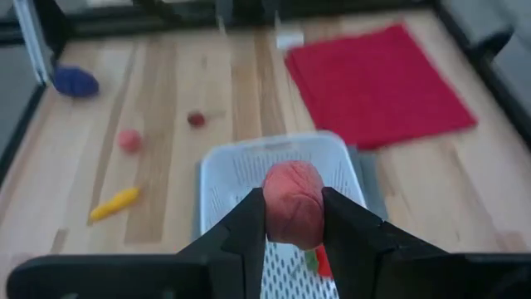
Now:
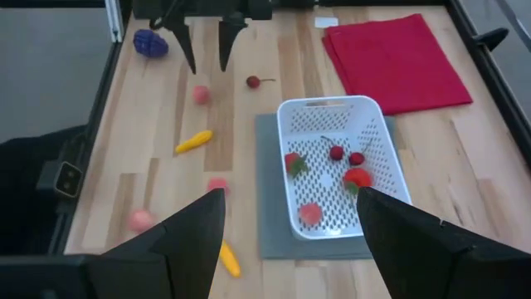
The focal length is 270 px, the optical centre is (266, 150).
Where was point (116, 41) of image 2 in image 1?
[41, 82]
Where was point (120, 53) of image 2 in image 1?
[44, 95]
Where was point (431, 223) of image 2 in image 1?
on the gripper
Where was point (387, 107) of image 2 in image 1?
[366, 140]
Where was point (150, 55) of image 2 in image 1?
[76, 95]
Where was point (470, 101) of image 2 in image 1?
[475, 124]
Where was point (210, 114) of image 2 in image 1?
[141, 164]
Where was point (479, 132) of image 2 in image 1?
[492, 165]
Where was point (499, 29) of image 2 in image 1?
[499, 33]
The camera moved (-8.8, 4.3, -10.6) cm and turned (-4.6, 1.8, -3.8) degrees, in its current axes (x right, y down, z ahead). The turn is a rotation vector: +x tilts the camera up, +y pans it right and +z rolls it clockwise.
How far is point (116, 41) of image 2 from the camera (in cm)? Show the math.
In image 1: (41, 82)
Lens distortion: small
Without the rotation = (41, 82) rotated by (4.6, -1.8, 3.8) degrees = (26, 40)
Shift in x = 26 - 116 = -90 px
Pixels from centre = 26 - 266 = -240 px
Depth = (focal length * move right - pixels from centre * move ahead) / shift = (270 * (-8.8) - (-240) * (-10.6)) / (-90) = (-2376 - 2544) / (-90) = -4920 / (-90) = 54.7 cm
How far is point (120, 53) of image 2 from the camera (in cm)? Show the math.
In image 1: (44, 95)
Lens distortion: small
Without the rotation = (44, 95) rotated by (4.6, -1.8, 3.8) degrees = (29, 54)
Shift in x = 29 - 120 = -91 px
Pixels from centre = 29 - 266 = -237 px
Depth = (focal length * move right - pixels from centre * move ahead) / shift = (270 * (-8.8) - (-237) * (-10.6)) / (-91) = (-2376 - 2512.2) / (-91) = -4888.2 / (-91) = 53.7 cm
